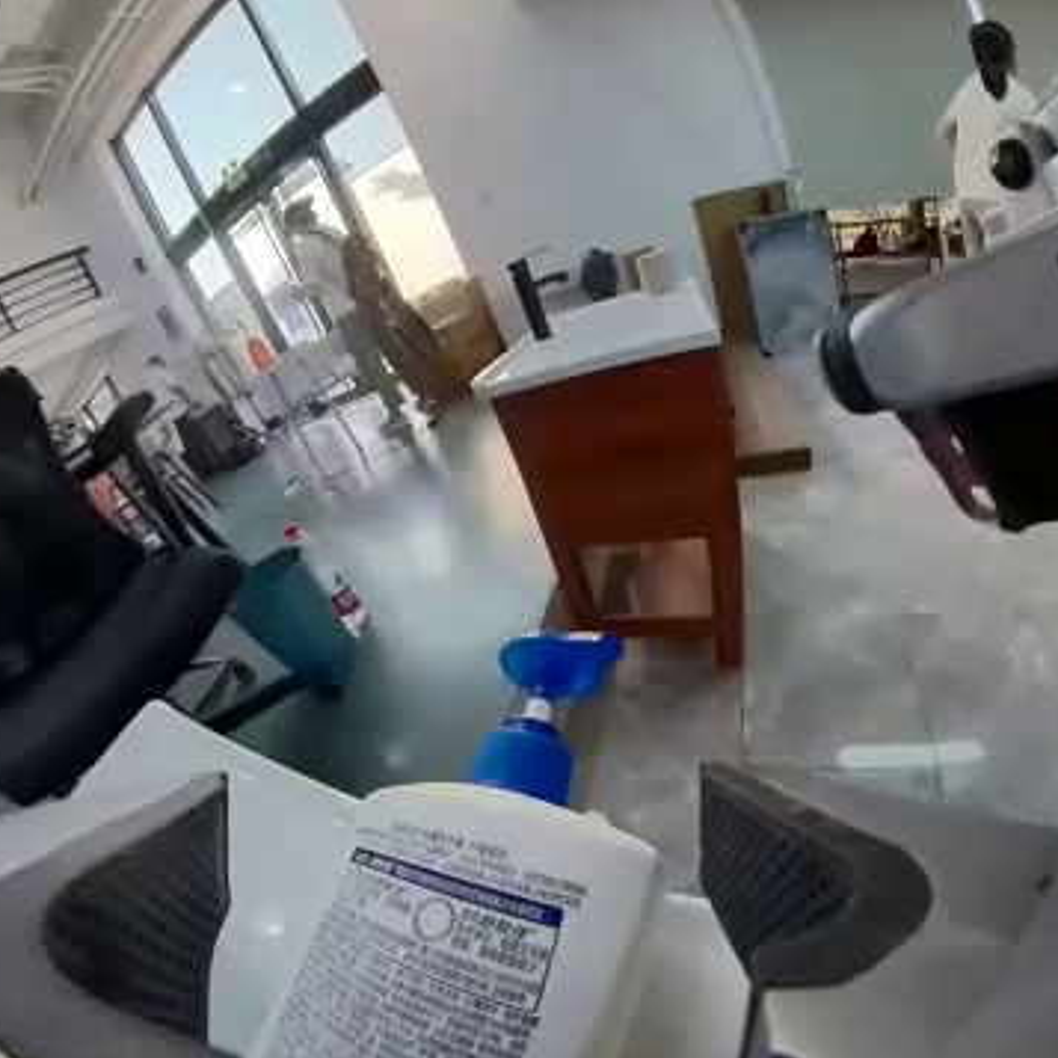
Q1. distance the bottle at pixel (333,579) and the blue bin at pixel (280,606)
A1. Approximately 0.249 m.

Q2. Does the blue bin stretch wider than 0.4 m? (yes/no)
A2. No.

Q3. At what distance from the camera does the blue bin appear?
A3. Approximately 0.936 m.

